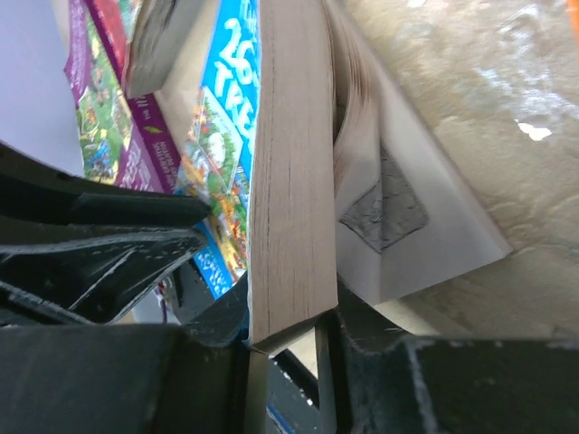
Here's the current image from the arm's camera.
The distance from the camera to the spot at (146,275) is 201mm.
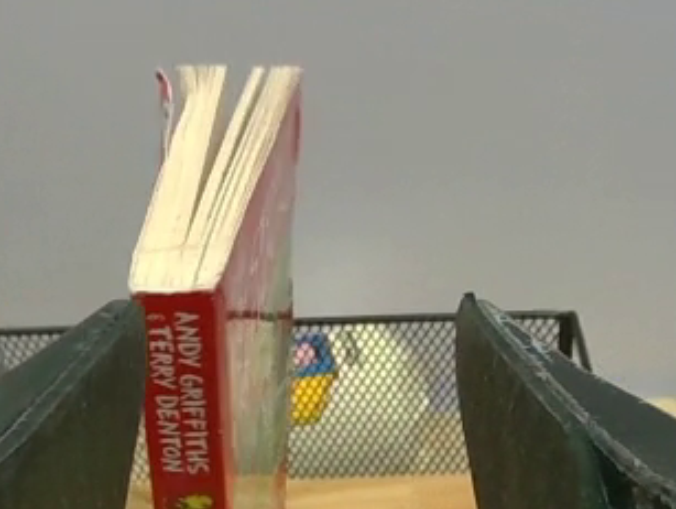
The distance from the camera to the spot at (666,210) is 603mm.
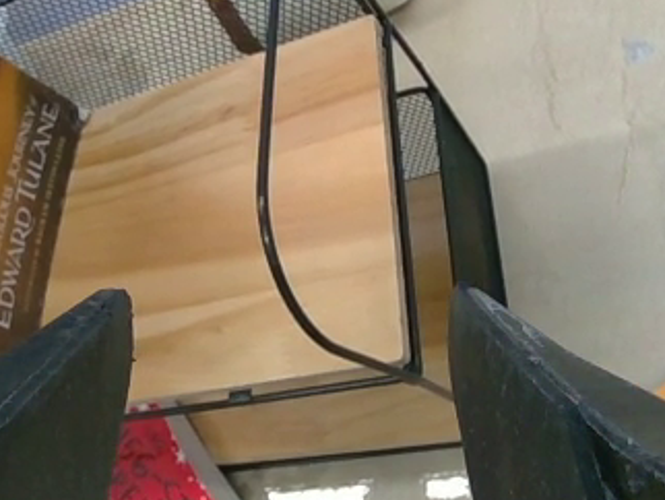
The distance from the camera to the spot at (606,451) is 78mm.
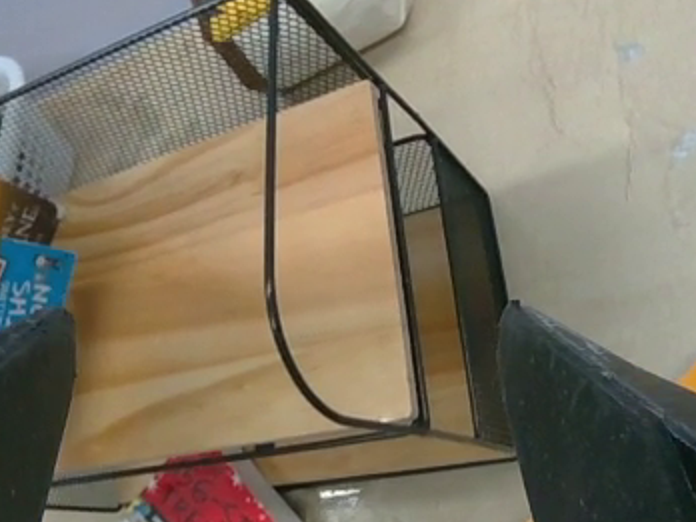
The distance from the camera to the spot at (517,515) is 437mm.
